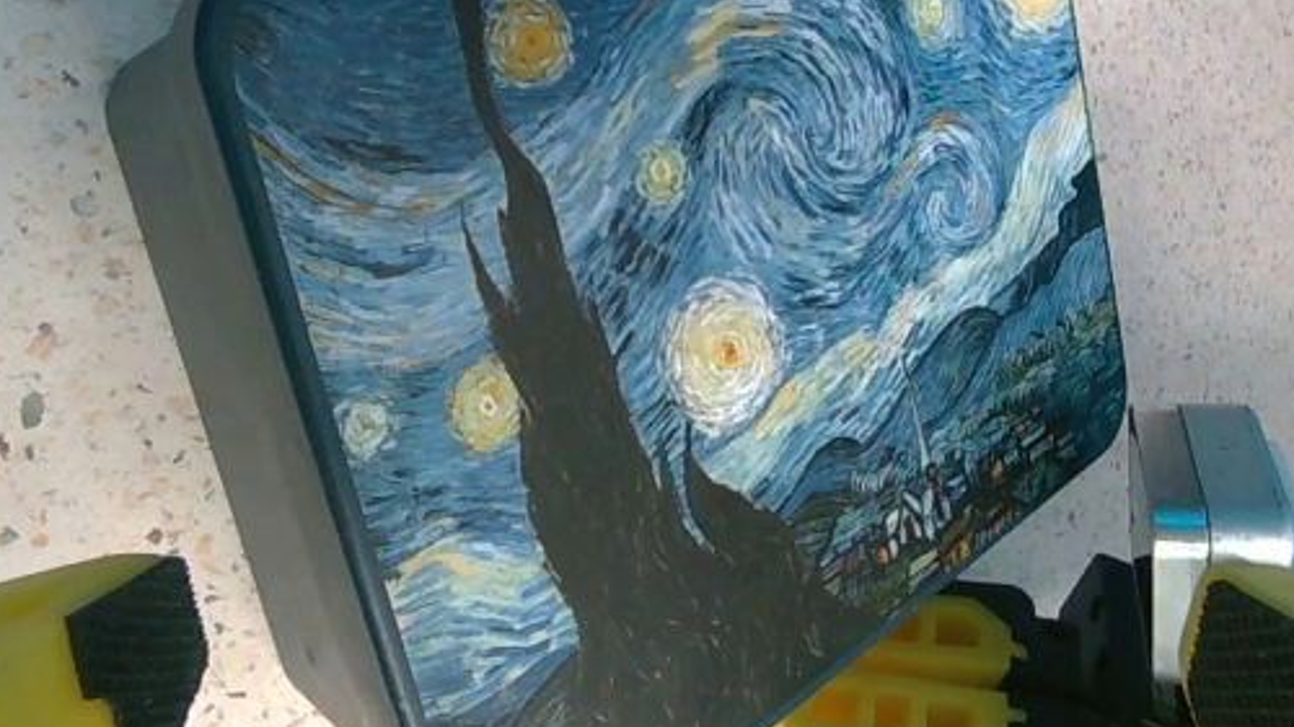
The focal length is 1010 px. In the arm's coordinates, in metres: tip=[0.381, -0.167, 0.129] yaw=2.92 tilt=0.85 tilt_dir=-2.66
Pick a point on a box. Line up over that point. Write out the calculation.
Box: pixel (632, 254)
Going straight down, the gripper lands at: (459, 523)
Gap right in the image: about 0.026 m
Gap up in the image: about 0.035 m
Image right, in the arm's axes = (cos(yaw), sin(yaw)) = (cos(2.92), sin(2.92)) = (-0.976, 0.220)
Image up, in the arm's axes = (-sin(yaw), cos(yaw)) = (-0.220, -0.976)
Move = gap right * image right + gap up * image up = 0.026 * (-0.976, 0.220) + 0.035 * (-0.220, -0.976) = (-0.033, -0.028) m
New position = tip + move = (0.381, -0.167) + (-0.033, -0.028) = (0.348, -0.195) m
Length of the move = sqrt((-0.033)^2 + (-0.028)^2) = 0.043 m
Lined up before the move (within 0.02 m)? 0.043 >= 0.02, so no
